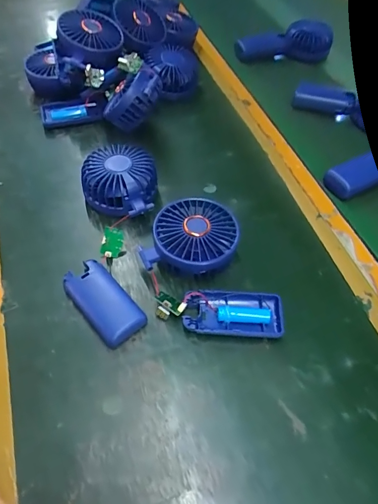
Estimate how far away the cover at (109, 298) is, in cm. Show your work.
Endpoints: (68, 272), (124, 341)
Real size ≈ 8.7 cm
Size in pixels = √((124 − 68)² + (341 − 272)²) = 89 px
Focal length ≈ 380 px
Depth = focal length × real size ÷ size in pixels = 380 × 8.7 ÷ 89 = 37.1 cm
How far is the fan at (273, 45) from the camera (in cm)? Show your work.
Endpoints: (235, 42), (332, 42)
Real size ≈ 18.1 cm
Size in pixels = 332 − 235 = 97 px
Depth = focal length × real size ÷ size in pixels = 380 × 18.1 ÷ 97 = 70.9 cm
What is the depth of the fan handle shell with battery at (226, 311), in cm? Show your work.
Endpoints: (182, 315), (284, 322)
Real size ≈ 10.0 cm
Size in pixels = √((284 − 182)² + (322 − 315)²) = 102 px
Depth = focal length × real size ÷ size in pixels = 380 × 10.0 ÷ 102 = 37.3 cm
